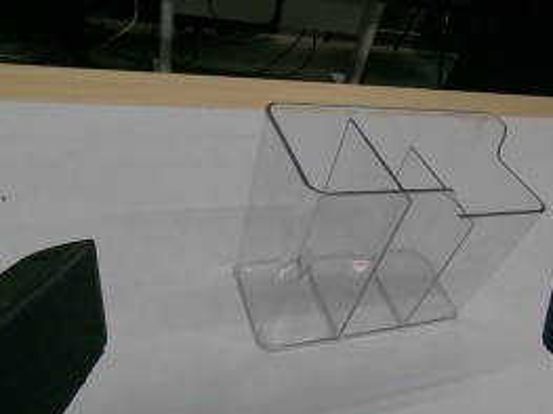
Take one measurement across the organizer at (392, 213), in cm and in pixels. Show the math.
Physical size ≈ 11.3 cm
Opposite edges: (385, 329), (394, 110)
Apparent size = √((394 - 385)² + (329 - 110)²) = 219 px
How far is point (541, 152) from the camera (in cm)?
45.5
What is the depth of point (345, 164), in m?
0.217
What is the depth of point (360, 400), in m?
0.220
